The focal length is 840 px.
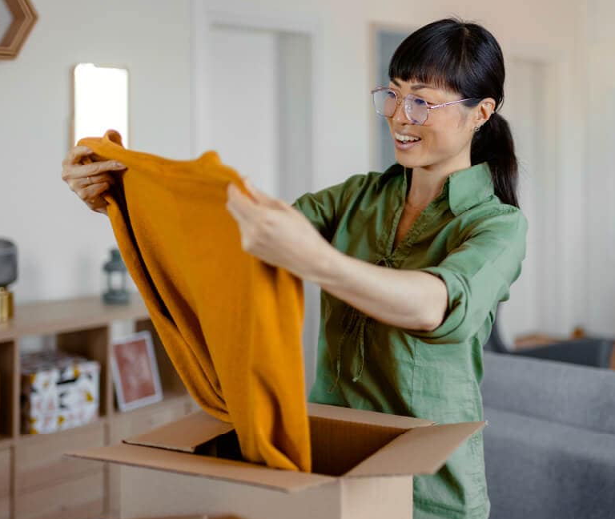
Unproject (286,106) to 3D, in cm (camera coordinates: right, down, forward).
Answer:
(-13, -96, 528)

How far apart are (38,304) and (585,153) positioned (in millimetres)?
5534

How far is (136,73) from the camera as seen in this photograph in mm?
4244

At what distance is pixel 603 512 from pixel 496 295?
48.5 inches

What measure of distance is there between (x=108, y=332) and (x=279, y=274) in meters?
2.61

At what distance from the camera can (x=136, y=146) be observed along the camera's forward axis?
4.26 m

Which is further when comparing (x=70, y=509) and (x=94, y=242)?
(x=94, y=242)

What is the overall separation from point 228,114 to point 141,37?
2.75ft

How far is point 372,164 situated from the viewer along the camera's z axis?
5.60 m

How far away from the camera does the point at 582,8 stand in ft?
24.8

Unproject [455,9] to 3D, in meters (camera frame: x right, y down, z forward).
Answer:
(1.08, -1.83, 6.17)

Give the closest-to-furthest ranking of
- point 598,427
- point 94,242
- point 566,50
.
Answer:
point 598,427 → point 94,242 → point 566,50

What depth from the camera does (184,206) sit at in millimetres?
1139

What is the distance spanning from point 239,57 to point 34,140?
1556 mm

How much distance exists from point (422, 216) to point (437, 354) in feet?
0.82

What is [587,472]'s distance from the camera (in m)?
2.22

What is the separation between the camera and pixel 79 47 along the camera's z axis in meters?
4.00

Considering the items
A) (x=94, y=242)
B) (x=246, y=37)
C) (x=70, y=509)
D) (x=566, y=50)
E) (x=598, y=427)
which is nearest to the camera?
(x=598, y=427)

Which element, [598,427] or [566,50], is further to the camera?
[566,50]

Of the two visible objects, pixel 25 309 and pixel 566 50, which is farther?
pixel 566 50

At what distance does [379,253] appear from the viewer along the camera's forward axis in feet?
4.96

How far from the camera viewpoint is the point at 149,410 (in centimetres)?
360

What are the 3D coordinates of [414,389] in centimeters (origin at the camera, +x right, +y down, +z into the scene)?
(18, 21, 139)
